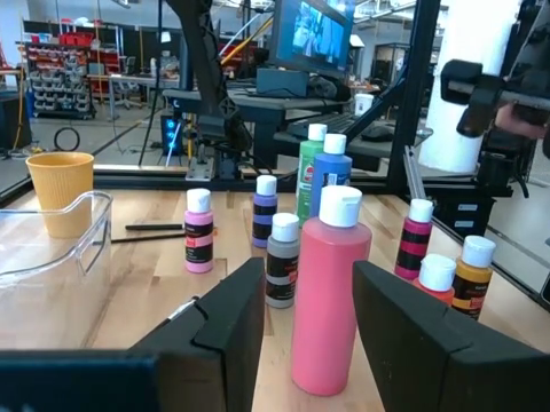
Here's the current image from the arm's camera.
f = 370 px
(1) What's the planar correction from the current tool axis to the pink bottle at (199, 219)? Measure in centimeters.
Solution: left by 10.0, down by 10.3
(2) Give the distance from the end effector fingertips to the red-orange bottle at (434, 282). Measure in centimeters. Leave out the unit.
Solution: 23.1
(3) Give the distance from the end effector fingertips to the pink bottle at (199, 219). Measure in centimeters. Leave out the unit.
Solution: 33.9
